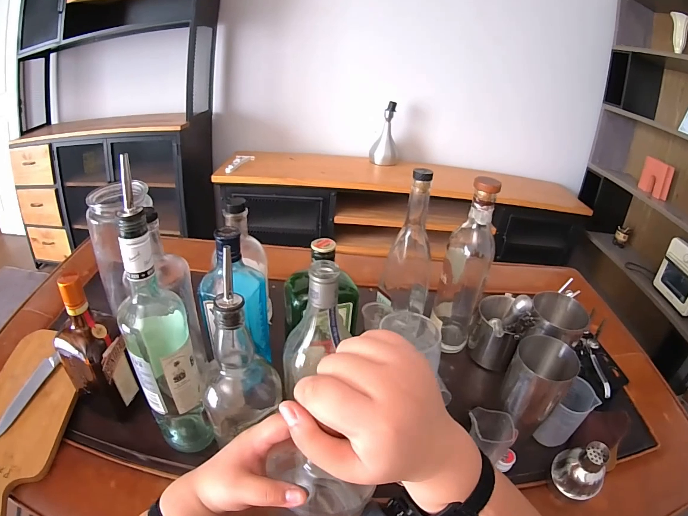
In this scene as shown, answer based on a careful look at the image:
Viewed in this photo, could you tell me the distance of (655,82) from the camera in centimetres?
128.6

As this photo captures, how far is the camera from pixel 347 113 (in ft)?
5.416

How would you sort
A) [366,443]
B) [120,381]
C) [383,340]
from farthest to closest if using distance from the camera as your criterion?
[120,381], [383,340], [366,443]

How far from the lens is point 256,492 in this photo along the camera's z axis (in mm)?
215

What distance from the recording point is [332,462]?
18.4cm

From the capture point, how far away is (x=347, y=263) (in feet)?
2.638

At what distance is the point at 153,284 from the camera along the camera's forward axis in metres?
0.323

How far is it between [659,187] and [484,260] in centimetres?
165.5

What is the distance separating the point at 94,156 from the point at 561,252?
2.505 m

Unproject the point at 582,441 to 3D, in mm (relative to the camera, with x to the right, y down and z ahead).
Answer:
(351, 282, 411)

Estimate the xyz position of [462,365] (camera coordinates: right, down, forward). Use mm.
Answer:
(199, 186, 583)

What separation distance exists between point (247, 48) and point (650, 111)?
2.195 m

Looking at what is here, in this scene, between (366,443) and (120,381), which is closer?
(366,443)

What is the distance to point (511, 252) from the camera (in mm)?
1666

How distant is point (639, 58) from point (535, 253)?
1246mm

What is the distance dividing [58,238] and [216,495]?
77.27 inches

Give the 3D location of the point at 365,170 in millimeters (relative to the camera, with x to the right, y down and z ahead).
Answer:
(101, -416, 1700)

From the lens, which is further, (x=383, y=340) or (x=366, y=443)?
(x=383, y=340)

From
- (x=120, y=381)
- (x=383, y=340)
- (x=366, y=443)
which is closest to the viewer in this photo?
(x=366, y=443)

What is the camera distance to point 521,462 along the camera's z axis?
1.325ft

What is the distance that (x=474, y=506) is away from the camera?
21.3 cm

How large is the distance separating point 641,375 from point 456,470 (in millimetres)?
614
